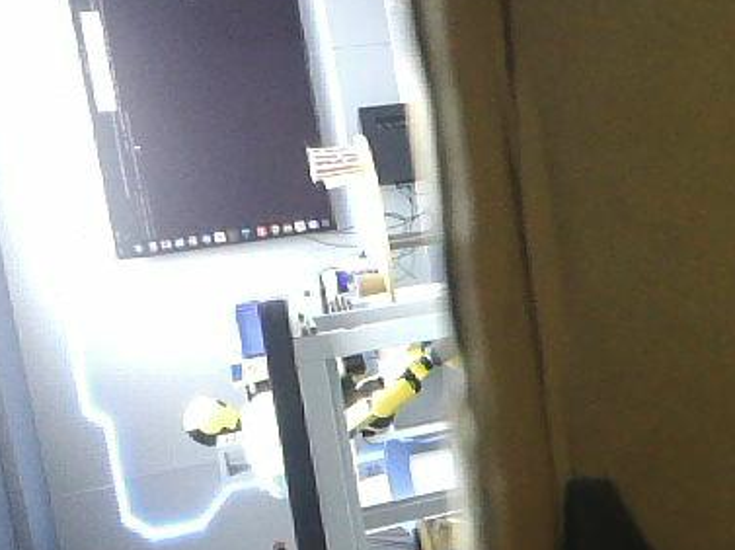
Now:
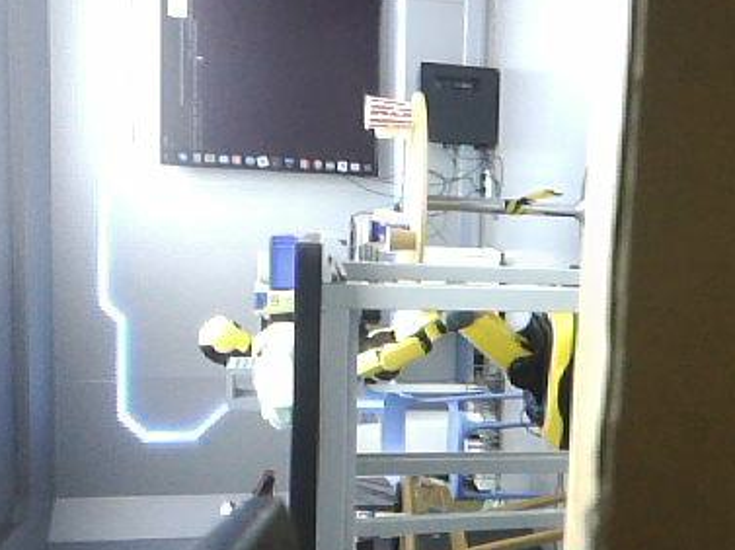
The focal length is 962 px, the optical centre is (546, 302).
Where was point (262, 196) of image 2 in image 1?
[226, 271]
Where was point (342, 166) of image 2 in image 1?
[300, 226]
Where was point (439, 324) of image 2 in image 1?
[424, 360]
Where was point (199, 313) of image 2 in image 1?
[182, 399]
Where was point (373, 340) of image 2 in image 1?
[362, 390]
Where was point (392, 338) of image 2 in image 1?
[381, 384]
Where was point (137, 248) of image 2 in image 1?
[110, 348]
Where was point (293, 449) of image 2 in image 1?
[295, 517]
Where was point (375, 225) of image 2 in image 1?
[341, 275]
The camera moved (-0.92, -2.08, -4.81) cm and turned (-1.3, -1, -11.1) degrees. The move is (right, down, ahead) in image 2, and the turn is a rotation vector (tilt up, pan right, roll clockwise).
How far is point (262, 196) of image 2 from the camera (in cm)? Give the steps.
Same point in image 1: (226, 271)
Lens distortion: small
Without the rotation = (226, 271) rotated by (1.3, 1, 11.1) degrees = (258, 190)
Shift in y = 190 − 196 = -6 px, too small to triangulate
Depth by eye ≈ 529.4 cm
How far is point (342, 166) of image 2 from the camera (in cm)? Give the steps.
Same point in image 1: (300, 226)
Lens distortion: small
Without the rotation = (300, 226) rotated by (1.3, 1, 11.1) degrees = (338, 160)
Shift in y = 160 − 166 = -6 px, too small to triangulate
Depth by eye ≈ 519.2 cm
